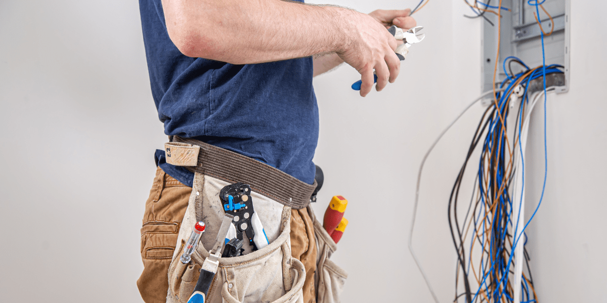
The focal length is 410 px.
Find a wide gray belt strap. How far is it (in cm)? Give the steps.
Position in the image: (240, 170)
Edges: (166, 144), (310, 196)
Apparent size = sqrt((310 - 166)**2 + (196 - 144)**2) = 153 px
True size ~ 31.0 cm
Distance from the camera = focal length * true size / apparent size = 410 * 31.0 / 153 = 83.1 cm
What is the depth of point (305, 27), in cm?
74.1
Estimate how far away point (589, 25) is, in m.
1.186
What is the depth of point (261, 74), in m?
0.826
